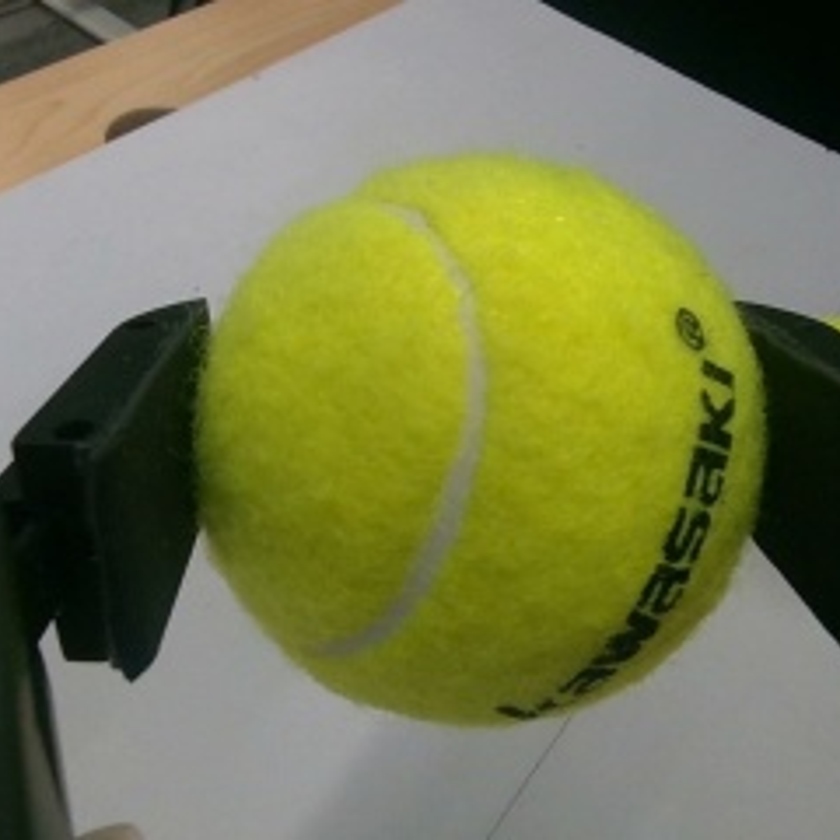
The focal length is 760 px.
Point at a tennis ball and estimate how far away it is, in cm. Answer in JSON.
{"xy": [481, 425], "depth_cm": 5.8}
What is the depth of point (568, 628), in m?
0.06
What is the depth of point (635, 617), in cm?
6.5
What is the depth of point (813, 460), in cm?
8.4
